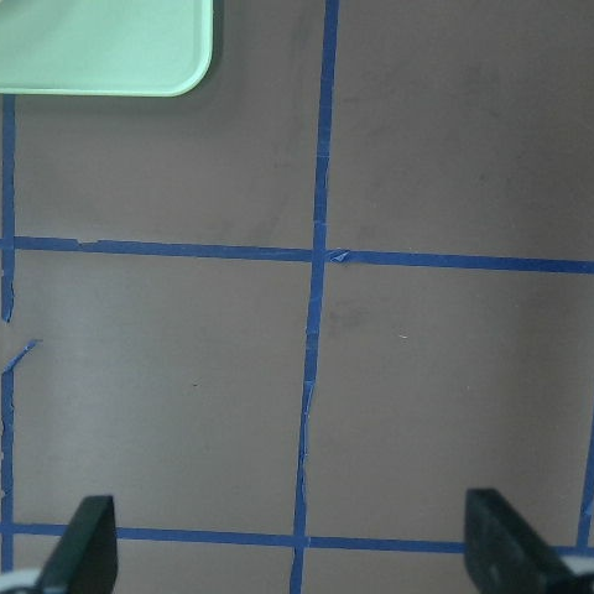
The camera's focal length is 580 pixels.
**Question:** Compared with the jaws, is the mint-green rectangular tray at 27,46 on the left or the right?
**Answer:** left

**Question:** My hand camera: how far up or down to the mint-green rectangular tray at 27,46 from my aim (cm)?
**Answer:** 21.9 centimetres up

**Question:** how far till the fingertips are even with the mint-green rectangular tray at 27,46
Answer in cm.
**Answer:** 29.3 centimetres

